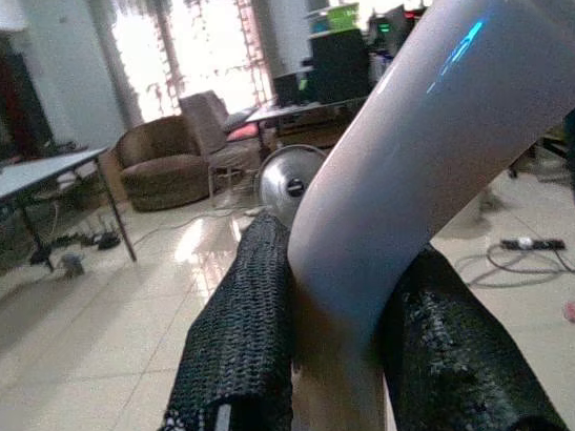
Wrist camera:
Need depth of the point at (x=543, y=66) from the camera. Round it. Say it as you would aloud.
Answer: Six centimetres.
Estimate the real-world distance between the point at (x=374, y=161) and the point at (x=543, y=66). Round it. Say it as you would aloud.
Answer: Three centimetres.
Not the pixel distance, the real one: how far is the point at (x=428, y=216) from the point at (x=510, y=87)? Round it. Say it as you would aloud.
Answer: Two centimetres.
